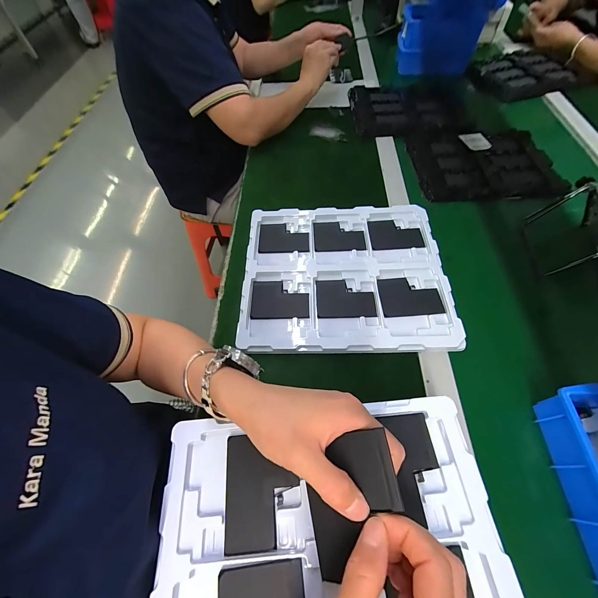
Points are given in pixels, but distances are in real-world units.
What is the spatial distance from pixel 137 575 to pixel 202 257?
1015mm

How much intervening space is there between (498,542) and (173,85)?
0.822 m

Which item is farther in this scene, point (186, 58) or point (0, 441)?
point (186, 58)

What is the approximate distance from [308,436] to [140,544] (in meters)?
0.157

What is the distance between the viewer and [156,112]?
2.149 ft

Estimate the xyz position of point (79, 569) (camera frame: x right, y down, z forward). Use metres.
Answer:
(-0.132, 0.163, 0.173)

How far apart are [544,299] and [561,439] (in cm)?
28.8

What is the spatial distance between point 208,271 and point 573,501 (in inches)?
44.74

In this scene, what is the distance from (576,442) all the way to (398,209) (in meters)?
0.406

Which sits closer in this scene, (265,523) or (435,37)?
(265,523)

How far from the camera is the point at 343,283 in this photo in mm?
462

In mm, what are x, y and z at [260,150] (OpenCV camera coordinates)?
(-90, -344, 665)

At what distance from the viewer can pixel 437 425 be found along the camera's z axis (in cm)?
28.1

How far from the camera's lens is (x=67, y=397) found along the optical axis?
8.30 inches

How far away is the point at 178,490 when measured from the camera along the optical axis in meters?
0.260

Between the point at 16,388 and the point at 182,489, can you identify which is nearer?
the point at 16,388

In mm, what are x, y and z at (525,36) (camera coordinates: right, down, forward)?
(726, -841, 920)

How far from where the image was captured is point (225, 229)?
956 mm

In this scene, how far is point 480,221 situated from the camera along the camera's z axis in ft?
1.712

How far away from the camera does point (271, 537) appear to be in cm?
24.5

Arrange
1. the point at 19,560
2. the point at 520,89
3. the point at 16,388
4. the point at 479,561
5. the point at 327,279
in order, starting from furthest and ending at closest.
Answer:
the point at 520,89 > the point at 327,279 > the point at 479,561 > the point at 16,388 > the point at 19,560

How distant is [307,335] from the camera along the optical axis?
411 millimetres

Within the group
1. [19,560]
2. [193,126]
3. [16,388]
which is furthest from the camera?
[193,126]
